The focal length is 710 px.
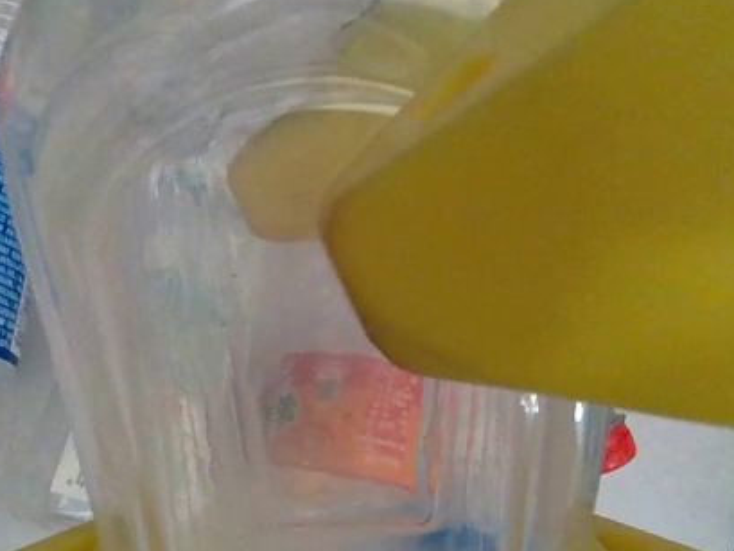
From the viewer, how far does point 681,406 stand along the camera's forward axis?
4.1 centimetres

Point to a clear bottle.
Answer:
(214, 313)

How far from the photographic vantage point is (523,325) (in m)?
0.043

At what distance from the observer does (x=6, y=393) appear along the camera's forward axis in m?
0.236

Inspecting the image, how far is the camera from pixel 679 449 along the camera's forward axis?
1.301 ft

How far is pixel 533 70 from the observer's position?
3.7cm

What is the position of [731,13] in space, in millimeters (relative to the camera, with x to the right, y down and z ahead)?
(16, -12, 32)

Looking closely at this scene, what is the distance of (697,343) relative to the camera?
0.125 feet

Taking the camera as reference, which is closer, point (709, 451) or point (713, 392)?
point (713, 392)

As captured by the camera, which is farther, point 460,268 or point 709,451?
point 709,451

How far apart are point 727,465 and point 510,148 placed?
44.2cm

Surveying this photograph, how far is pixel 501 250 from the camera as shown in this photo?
4.2 centimetres

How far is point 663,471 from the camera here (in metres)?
0.385

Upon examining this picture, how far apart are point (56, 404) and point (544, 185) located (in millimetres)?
242

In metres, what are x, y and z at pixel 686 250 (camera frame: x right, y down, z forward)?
(0.016, -0.001, 0.037)
